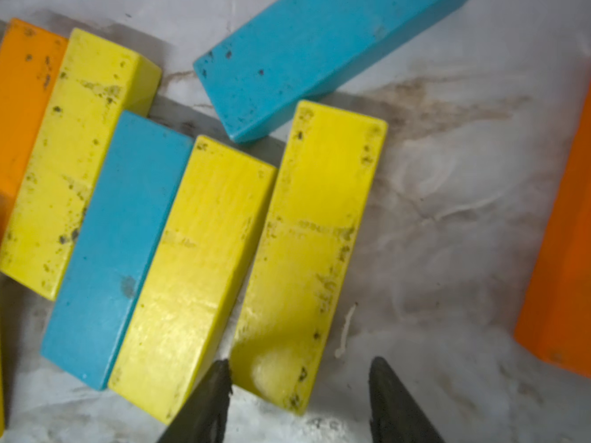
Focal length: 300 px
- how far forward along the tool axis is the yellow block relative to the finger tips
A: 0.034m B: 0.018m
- B
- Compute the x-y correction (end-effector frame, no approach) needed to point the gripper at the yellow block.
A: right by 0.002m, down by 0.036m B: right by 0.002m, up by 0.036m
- B
